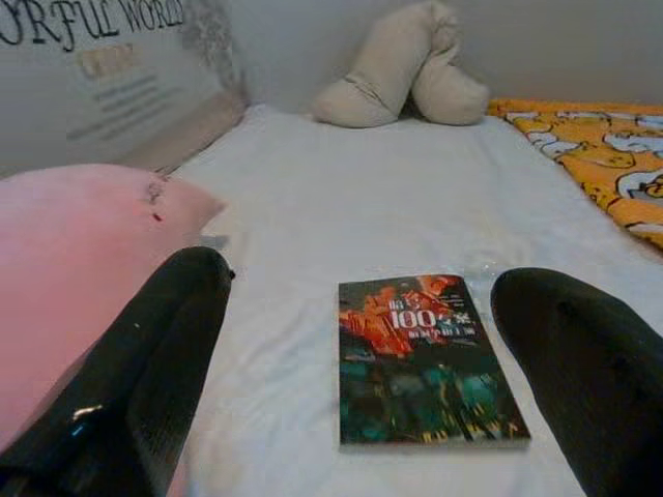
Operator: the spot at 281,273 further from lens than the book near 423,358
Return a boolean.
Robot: True
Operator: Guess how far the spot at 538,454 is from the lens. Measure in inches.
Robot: 12.7 inches
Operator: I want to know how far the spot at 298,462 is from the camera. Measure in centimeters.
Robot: 32.4 centimeters
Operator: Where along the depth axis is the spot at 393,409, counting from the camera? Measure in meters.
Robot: 0.354 meters
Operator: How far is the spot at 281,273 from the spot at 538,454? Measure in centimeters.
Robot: 33.8 centimeters
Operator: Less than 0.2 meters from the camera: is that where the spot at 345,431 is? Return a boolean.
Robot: False
